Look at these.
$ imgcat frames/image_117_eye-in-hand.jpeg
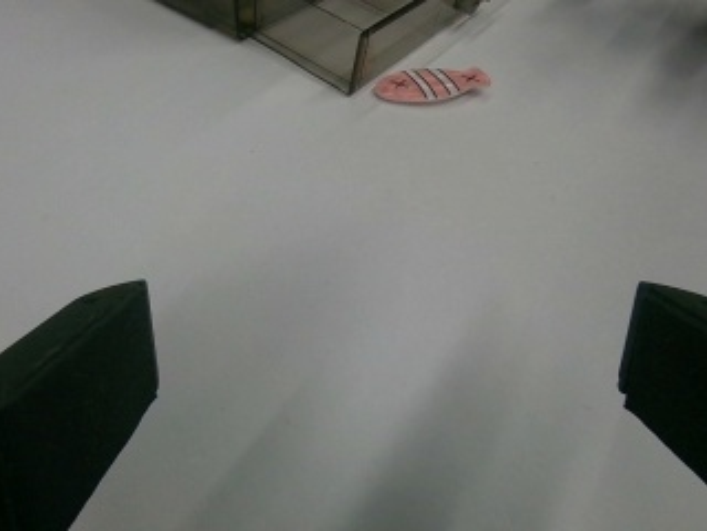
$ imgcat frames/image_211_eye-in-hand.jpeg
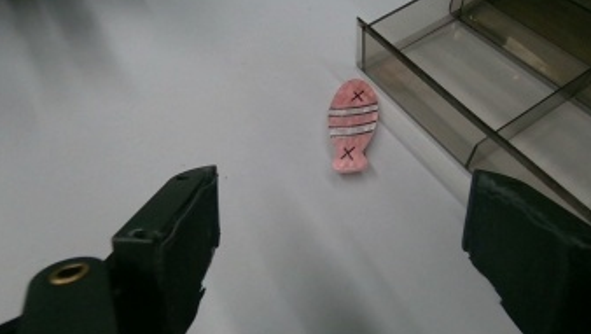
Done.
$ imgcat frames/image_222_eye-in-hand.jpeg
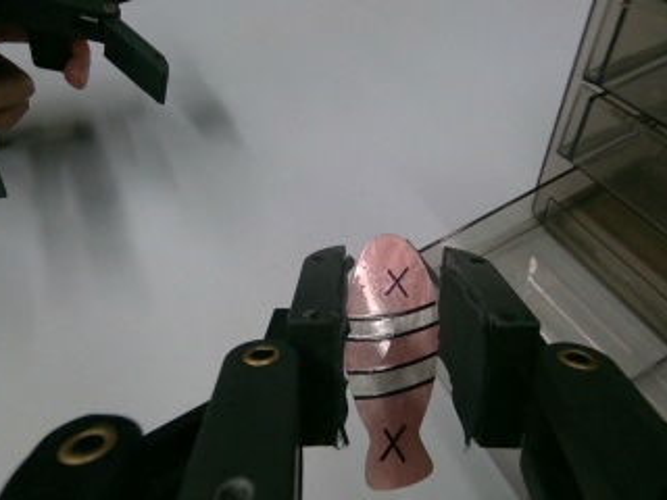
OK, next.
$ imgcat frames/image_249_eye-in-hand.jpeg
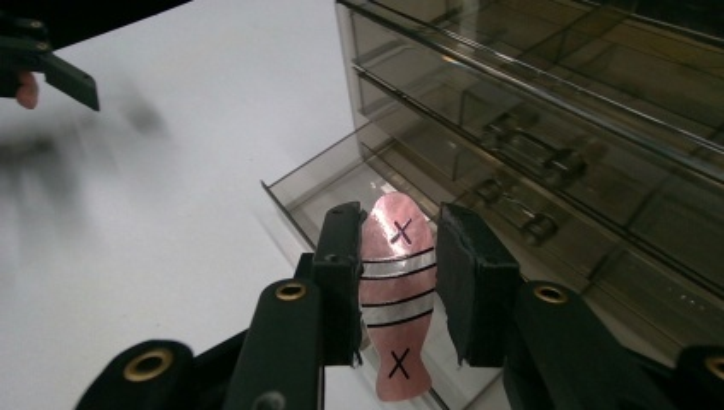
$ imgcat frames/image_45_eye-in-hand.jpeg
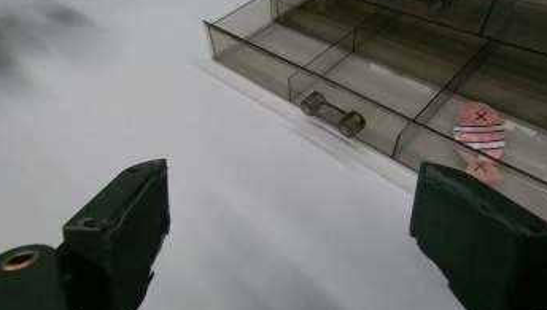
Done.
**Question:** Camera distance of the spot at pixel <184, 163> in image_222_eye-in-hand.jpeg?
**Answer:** 0.270 m

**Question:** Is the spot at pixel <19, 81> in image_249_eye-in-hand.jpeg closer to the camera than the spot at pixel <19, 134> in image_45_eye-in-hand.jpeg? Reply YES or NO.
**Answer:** NO

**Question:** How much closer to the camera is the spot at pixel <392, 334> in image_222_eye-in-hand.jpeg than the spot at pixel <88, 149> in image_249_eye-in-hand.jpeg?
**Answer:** 0.211 m

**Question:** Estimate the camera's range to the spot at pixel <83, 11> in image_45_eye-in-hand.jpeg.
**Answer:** 0.334 m

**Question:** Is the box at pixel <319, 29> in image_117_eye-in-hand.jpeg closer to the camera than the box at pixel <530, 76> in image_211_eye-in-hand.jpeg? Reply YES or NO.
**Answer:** NO

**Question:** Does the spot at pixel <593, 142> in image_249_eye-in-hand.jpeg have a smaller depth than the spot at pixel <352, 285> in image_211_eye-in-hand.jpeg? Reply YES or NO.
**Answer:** YES

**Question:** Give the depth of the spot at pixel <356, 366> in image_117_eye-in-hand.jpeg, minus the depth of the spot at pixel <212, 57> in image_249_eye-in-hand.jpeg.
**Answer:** -0.233 m

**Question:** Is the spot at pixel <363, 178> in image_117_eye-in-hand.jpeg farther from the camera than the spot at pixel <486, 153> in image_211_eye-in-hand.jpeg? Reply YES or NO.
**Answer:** YES

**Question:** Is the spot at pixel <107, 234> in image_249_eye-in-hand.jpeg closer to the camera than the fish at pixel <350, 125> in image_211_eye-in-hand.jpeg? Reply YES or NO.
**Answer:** NO

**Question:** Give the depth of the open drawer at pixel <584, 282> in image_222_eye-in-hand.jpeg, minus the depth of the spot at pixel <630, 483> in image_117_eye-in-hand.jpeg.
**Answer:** 0.043 m

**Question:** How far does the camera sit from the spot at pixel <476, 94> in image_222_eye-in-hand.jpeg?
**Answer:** 0.268 m

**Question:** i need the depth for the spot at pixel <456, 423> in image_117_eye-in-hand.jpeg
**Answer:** 0.143 m

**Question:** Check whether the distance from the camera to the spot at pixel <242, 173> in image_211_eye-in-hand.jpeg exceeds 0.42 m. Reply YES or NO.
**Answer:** NO

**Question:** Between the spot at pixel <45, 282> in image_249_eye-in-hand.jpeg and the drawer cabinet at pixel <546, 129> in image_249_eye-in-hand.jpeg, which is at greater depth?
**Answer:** the spot at pixel <45, 282> in image_249_eye-in-hand.jpeg

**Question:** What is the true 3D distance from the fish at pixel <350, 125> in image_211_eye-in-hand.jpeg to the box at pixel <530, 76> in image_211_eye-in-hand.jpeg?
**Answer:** 0.095 m

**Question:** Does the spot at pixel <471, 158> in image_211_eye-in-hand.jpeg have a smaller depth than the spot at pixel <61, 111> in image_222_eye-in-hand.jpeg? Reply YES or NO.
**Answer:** YES

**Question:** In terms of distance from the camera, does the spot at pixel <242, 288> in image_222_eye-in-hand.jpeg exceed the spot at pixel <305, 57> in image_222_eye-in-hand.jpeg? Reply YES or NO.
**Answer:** NO

